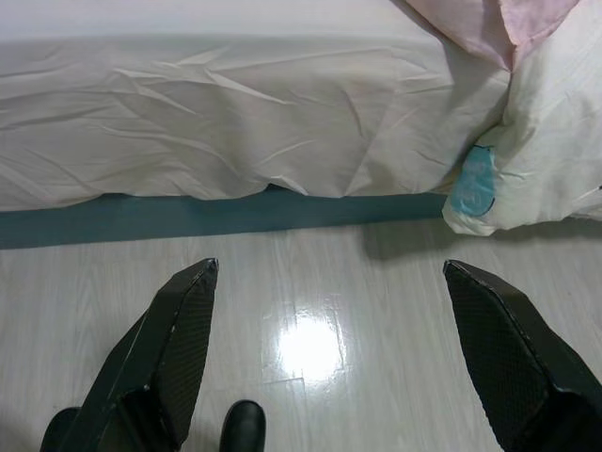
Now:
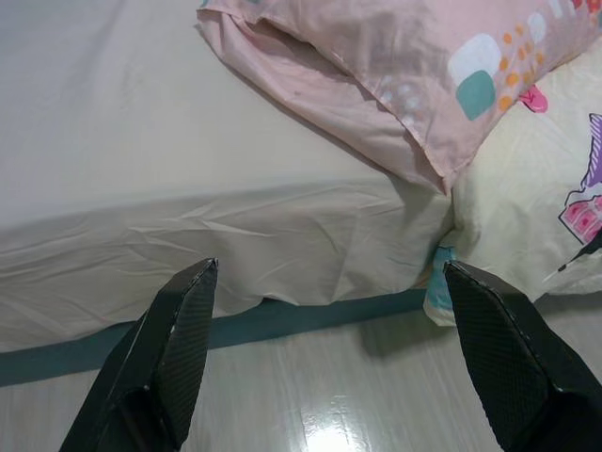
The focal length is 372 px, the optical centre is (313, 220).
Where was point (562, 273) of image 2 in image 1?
[601, 192]
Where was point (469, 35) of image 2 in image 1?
out of view
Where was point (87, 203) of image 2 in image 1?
[60, 30]
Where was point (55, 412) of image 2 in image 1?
[46, 280]
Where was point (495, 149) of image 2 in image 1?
[583, 20]
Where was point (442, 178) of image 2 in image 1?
[515, 47]
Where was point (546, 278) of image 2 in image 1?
[584, 195]
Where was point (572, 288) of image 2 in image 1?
[599, 211]
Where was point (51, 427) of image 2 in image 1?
[43, 293]
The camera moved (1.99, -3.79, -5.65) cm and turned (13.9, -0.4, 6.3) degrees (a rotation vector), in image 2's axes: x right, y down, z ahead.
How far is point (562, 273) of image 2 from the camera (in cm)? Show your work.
Same point in image 1: (601, 192)
Lens distortion: small
Corrected for the turn = (601, 192) rotated by (-13.9, 0.4, -6.3) degrees = (606, 251)
Shift in x = 606 − 562 = 44 px
Pixels from centre = 606 − 313 = 293 px
Depth = (focal length × move right − pixels from centre × move ahead) ÷ shift = (372 × 1.99 − 293 × (-5.65)) ÷ 44 = (740.28 − (-1655.45)) ÷ 44 = 2395.73 ÷ 44 = 54.4 cm
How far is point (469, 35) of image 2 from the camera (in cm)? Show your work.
Same point in image 1: out of view, so can't triangulate
Depth by eye ≈ 38.9 cm
